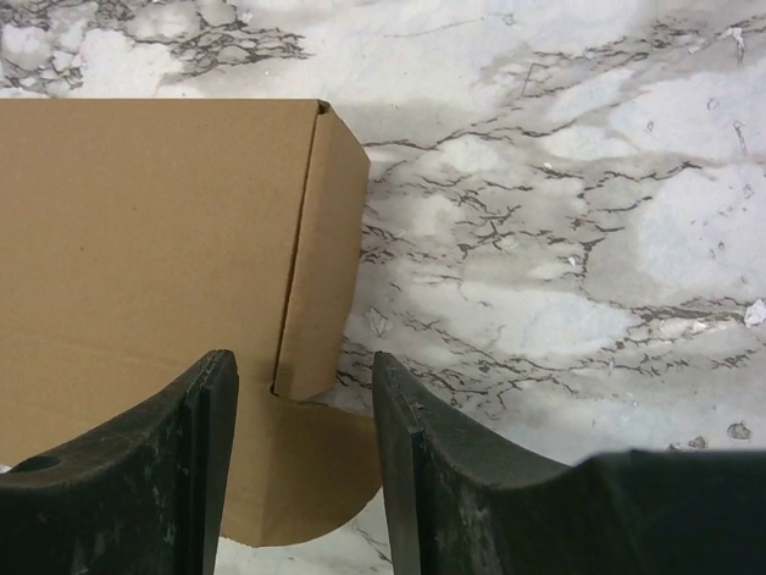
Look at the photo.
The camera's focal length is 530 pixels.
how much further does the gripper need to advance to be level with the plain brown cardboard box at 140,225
53 millimetres.
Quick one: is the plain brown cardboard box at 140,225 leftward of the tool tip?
yes
